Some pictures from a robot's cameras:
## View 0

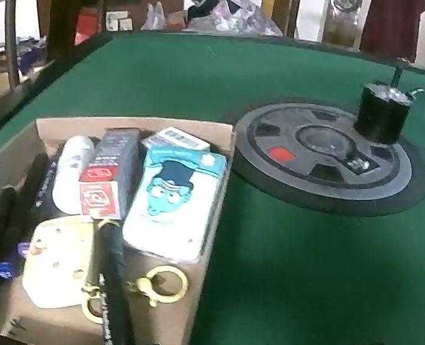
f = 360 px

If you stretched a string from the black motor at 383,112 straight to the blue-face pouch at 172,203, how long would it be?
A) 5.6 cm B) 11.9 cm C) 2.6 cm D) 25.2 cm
D
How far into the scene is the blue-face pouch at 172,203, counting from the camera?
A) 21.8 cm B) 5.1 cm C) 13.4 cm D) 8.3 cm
A
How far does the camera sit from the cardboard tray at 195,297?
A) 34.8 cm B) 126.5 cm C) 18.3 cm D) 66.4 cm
C
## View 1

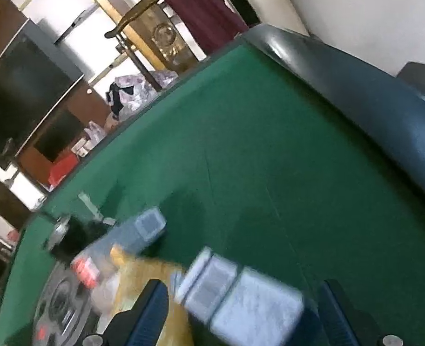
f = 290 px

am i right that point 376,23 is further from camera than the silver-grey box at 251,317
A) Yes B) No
A
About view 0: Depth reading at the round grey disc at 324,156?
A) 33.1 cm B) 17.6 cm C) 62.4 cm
A
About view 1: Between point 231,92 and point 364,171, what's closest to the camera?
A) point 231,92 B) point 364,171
B
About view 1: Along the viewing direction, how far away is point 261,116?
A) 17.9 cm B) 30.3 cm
B
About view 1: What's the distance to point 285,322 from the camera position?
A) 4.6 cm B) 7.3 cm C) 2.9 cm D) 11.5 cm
D
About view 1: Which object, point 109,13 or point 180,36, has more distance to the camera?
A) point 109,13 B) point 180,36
A
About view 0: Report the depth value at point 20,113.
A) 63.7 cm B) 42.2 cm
B
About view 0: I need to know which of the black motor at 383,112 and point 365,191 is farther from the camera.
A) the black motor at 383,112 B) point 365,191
A
